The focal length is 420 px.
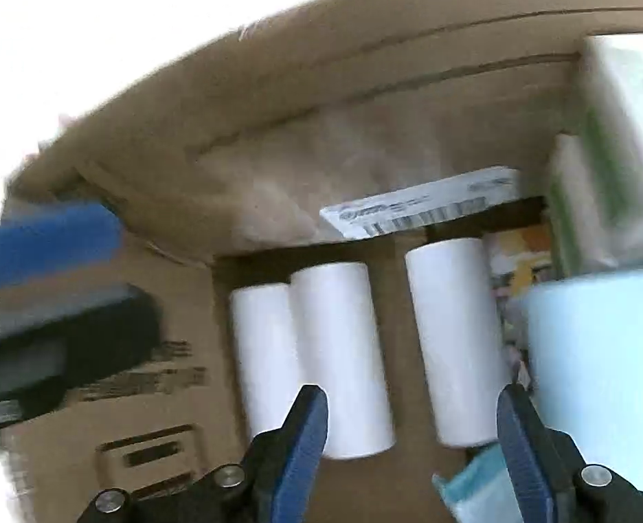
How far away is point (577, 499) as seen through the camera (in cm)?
5.9

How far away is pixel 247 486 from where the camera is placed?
0.072 m

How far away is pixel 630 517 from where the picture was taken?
0.049m

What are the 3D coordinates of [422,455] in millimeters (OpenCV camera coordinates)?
(53, 110, 215)

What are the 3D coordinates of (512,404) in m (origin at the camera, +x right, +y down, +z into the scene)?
(0.049, 0.037, 0.097)

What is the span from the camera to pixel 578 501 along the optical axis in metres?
0.059

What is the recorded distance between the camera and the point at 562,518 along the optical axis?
0.056 meters

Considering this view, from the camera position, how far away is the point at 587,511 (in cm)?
5.6

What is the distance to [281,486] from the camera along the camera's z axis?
0.244 feet

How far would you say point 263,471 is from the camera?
0.255 feet

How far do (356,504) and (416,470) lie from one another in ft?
0.153

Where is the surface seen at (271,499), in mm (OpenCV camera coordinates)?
(-11, 44, 70)

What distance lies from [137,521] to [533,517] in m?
0.079

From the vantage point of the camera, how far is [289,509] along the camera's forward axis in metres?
0.074
